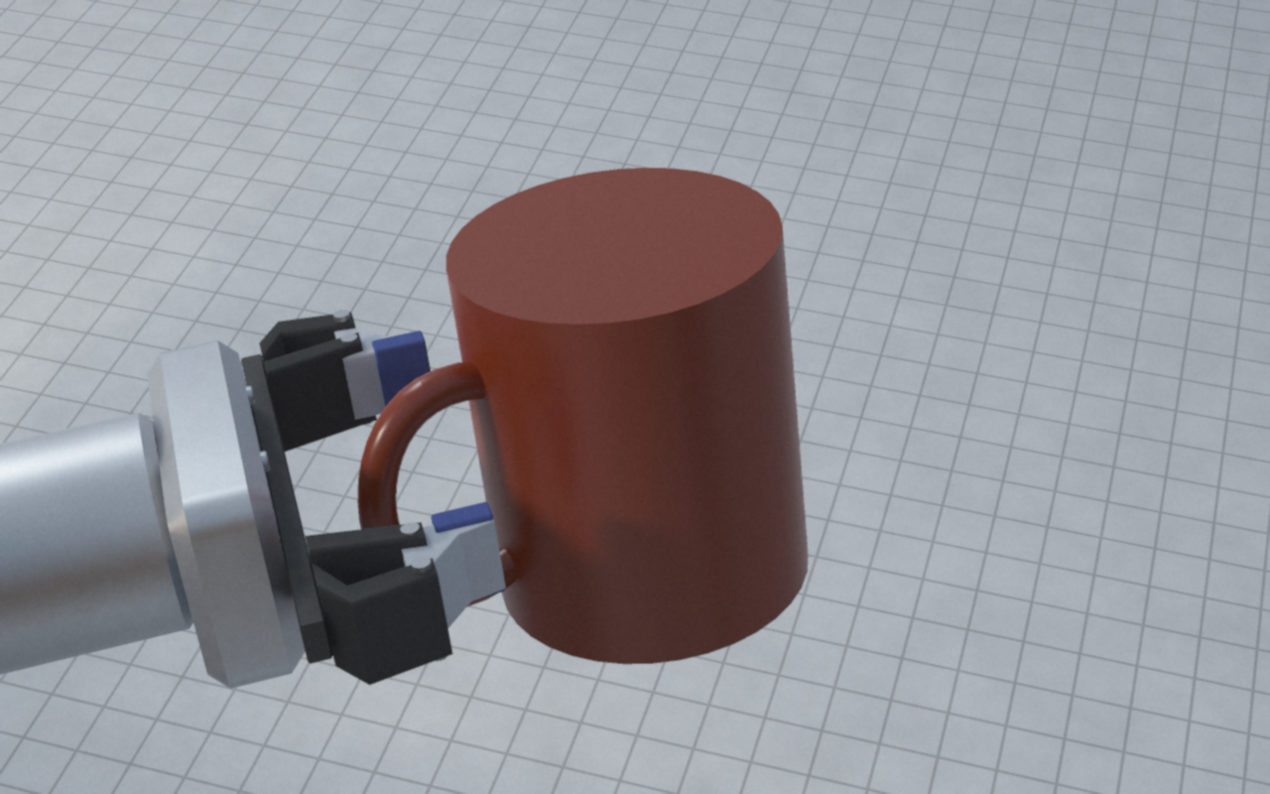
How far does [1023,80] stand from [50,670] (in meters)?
1.343

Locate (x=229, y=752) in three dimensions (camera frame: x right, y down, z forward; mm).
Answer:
(-338, 297, 1751)

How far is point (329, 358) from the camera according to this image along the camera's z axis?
574 mm

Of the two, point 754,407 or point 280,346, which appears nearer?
point 754,407

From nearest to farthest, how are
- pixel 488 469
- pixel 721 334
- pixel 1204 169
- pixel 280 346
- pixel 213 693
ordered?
pixel 721 334 → pixel 488 469 → pixel 280 346 → pixel 213 693 → pixel 1204 169

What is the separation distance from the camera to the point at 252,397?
53.9 cm

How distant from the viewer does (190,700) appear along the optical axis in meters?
1.793

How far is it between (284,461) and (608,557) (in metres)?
0.088

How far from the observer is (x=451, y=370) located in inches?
20.44

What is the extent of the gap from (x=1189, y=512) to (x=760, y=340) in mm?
1535

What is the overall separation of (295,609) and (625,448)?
0.089 metres

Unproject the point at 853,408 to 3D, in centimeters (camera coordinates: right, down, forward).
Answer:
(21.6, 1.1, 207.3)

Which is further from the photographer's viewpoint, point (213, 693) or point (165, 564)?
point (213, 693)

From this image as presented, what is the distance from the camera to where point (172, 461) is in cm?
50.6

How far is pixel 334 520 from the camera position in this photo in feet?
6.416

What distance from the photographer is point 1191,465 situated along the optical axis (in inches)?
79.21

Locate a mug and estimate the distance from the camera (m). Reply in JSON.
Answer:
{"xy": [623, 411], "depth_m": 0.504}

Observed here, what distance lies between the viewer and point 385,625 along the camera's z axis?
0.479 metres
